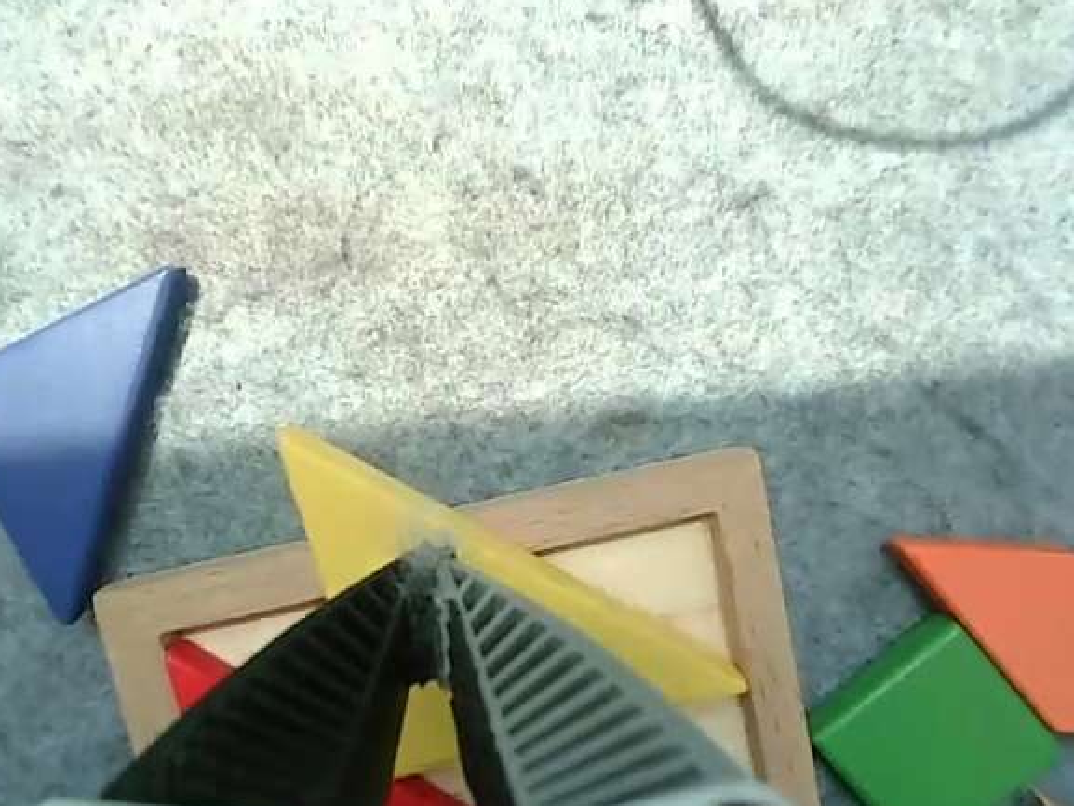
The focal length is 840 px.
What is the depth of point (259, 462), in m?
0.160
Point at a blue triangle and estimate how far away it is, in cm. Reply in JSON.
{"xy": [47, 419], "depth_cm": 14.8}
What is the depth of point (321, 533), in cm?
14.8
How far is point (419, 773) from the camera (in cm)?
16.2
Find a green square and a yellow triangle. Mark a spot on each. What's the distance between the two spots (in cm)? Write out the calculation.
Green square: at (927, 732), depth ≈ 16.0 cm
Yellow triangle: at (365, 518), depth ≈ 14.5 cm
Difference across the image ≈ 11.3 cm
Depth difference = 16.0 - 14.5 = 1.5 cm
Straight-line distance = √(difference across the image² + depth difference²) = √(11.3² + 1.5²) = 11.4 cm
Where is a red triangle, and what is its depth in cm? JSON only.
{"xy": [1011, 592], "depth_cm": 15.8}
